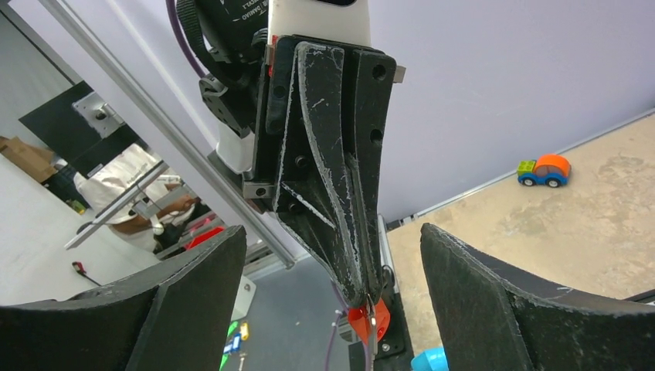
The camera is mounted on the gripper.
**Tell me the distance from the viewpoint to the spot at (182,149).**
about 76.5 cm

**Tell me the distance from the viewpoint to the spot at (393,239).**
about 85.7 cm

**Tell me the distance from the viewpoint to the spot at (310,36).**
about 17.0 cm

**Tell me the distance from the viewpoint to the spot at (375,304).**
about 15.3 cm

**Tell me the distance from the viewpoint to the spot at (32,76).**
about 275.9 cm

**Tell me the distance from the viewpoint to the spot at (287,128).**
about 17.5 cm

